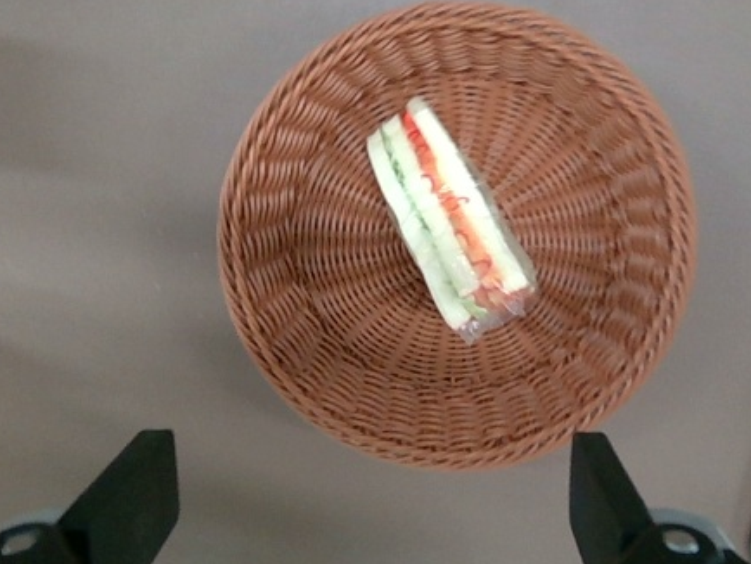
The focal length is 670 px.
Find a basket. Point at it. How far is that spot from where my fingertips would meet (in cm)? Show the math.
Where the fingertips would meet: at (378, 441), depth ≈ 16.3 cm
Basket: at (571, 144), depth ≈ 44.4 cm
Ahead = object depth − fingertip depth = 44.4 − 16.3 = 28.1 cm
Right of the fingertips ≈ 10.7 cm
Down from the fingertips ≈ -10.7 cm
Total distance = √(ahead² + right² + down²) = √(28.1² + 10.7² + (-10.7)²) = 31.9 cm
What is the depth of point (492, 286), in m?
0.346
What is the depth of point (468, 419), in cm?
45.3
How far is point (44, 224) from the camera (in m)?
0.462
